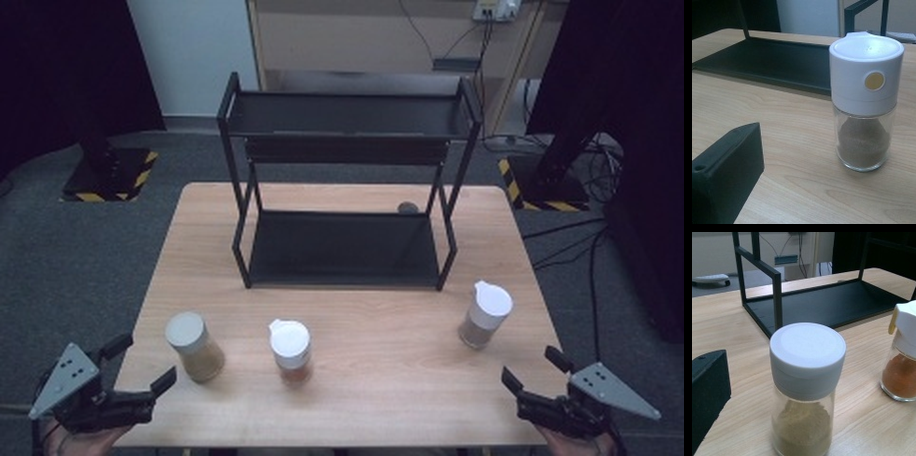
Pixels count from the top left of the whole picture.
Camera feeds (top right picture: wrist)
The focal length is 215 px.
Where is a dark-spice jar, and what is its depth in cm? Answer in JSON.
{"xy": [866, 100], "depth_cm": 19.3}
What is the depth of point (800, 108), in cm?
37.3
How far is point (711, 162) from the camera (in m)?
0.061
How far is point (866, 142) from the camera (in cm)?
22.8
